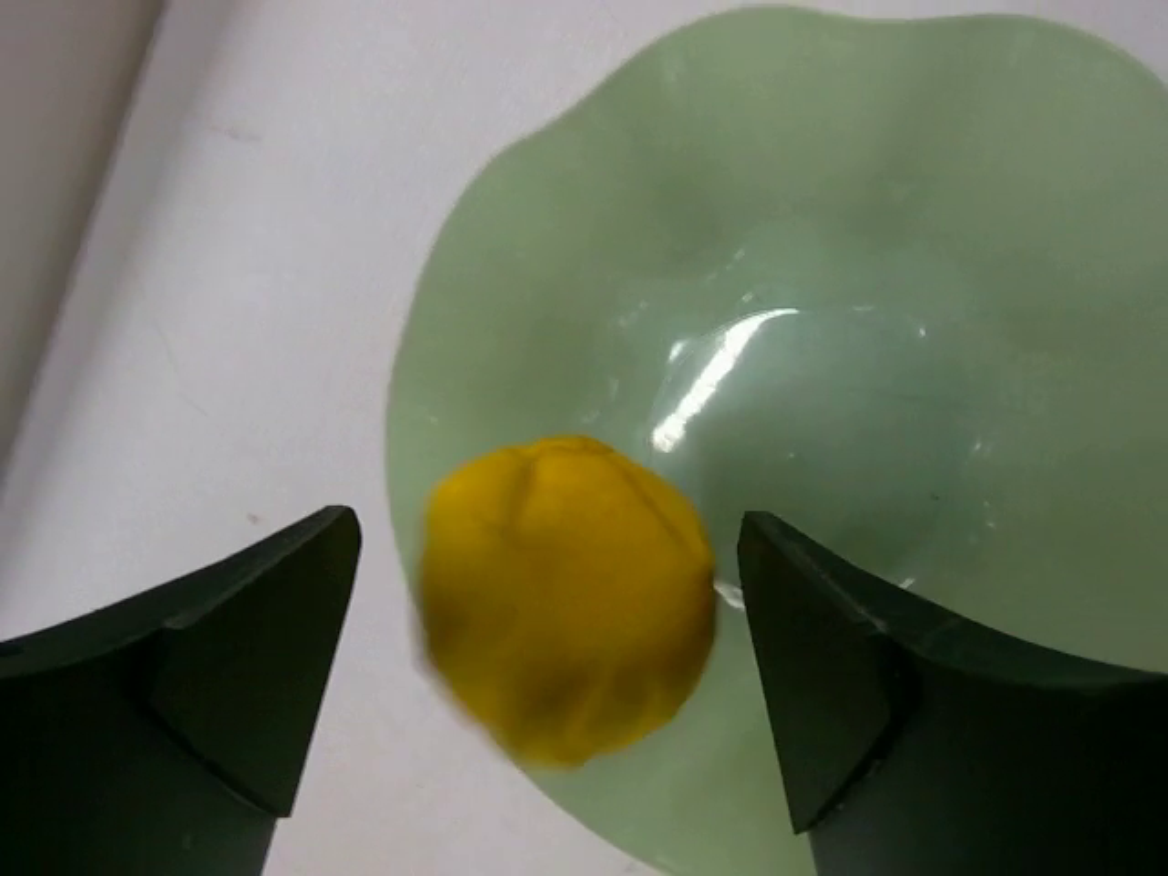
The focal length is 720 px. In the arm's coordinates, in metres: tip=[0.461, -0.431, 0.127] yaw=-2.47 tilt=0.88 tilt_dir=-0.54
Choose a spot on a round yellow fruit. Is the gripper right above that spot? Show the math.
Round yellow fruit: pixel (614, 557)
Where the gripper would land: (608, 500)
Offset right in the image ≈ 0.002 m
Offset up in the image ≈ -0.015 m
Image right, in the arm's axes = (cos(yaw), sin(yaw)) = (cos(-2.47), sin(-2.47)) = (-0.783, -0.622)
Image up, in the arm's axes = (-sin(yaw), cos(yaw)) = (0.622, -0.783)
Move = offset right × image right + offset up × image up = 0.002 × (-0.783, -0.622) + (-0.015) × (0.622, -0.783) = (-0.011, 0.011) m
New position = tip + move = (0.461, -0.431) + (-0.011, 0.011) = (0.450, -0.420) m
Distance to move = √((-0.011)² + 0.011²) = 0.016 m
Lined up (within 0.02 m)? 0.016 < 0.02, so yes
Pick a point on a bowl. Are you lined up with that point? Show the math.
Bowl: pixel (833, 265)
Where the gripper would land: (608, 500)
Offset right in the image ≈ 0.049 m
Offset up in the image ≈ 0.065 m
Image right, in the arm's axes = (cos(yaw), sin(yaw)) = (cos(-2.47), sin(-2.47)) = (-0.783, -0.622)
Image up, in the arm's axes = (-sin(yaw), cos(yaw)) = (0.622, -0.783)
Move = offset right × image right + offset up × image up = 0.049 × (-0.783, -0.622) + 0.065 × (0.622, -0.783) = (0.002, -0.081) m
New position = tip + move = (0.461, -0.431) + (0.002, -0.081) = (0.463, -0.512) m
Distance to move = √(0.002² + (-0.081)²) = 0.081 m
Lined up (within 0.02 m)? 0.081 ≥ 0.02, so no
